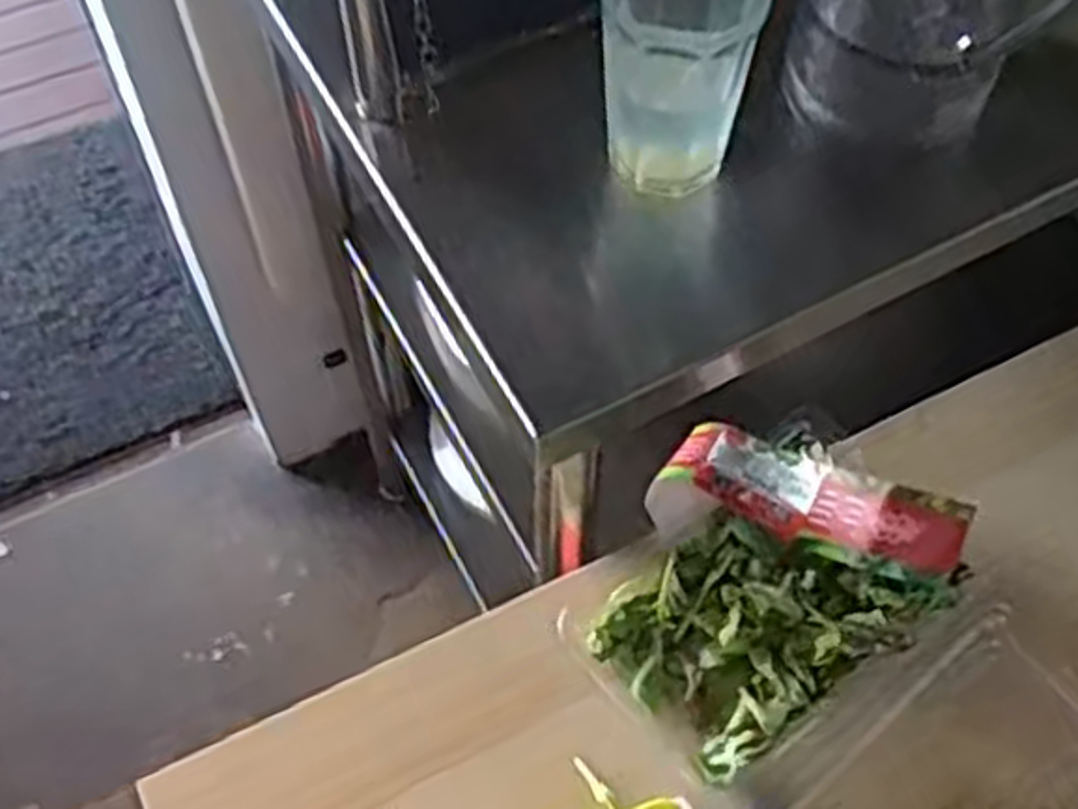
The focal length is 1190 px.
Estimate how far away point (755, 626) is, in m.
0.608
